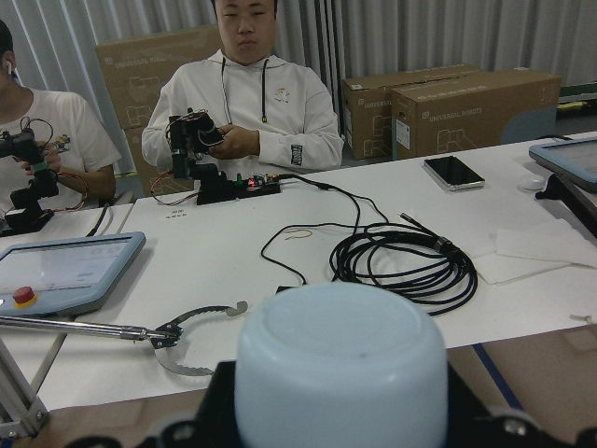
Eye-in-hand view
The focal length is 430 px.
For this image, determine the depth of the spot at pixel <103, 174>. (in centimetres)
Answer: 132.4
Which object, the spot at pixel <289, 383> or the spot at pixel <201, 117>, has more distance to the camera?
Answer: spot at pixel <201, 117>
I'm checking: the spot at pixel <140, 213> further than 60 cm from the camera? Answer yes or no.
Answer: yes
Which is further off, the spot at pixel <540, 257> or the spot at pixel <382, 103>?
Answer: spot at pixel <382, 103>
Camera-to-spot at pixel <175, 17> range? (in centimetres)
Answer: 282.9
